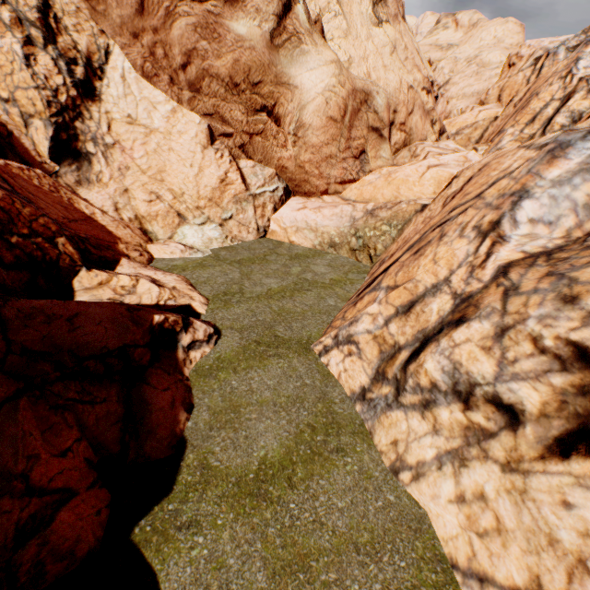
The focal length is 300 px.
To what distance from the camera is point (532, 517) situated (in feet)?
13.1

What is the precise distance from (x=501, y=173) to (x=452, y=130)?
114 ft

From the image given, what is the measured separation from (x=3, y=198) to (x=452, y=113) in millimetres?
53205

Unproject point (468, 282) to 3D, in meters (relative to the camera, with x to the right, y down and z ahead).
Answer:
(3.37, -0.24, 5.72)

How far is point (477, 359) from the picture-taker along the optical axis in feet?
15.9

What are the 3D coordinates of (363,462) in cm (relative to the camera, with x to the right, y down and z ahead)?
(141, 344, 607)

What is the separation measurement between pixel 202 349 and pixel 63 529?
174 inches

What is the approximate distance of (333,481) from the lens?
5.65 meters

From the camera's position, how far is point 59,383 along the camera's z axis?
581 centimetres

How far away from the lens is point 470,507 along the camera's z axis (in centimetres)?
470

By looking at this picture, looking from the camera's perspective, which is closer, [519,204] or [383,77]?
[519,204]

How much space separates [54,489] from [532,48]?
2335 inches

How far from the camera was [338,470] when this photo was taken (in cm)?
585

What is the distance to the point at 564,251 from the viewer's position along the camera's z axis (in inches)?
212

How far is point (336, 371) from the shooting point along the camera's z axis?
801 cm

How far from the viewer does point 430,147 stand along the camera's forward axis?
18.3 metres

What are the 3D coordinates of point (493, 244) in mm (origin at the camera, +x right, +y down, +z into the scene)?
(3801, -961, 5645)

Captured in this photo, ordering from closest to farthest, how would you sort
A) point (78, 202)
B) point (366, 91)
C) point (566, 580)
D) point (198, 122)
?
point (566, 580) → point (78, 202) → point (198, 122) → point (366, 91)

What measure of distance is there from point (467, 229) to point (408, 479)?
538 centimetres

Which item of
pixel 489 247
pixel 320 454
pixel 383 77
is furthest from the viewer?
pixel 383 77

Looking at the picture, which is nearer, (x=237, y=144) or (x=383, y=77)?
(x=237, y=144)

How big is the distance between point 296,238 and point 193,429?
1195 centimetres

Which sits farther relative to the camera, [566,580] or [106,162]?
[106,162]
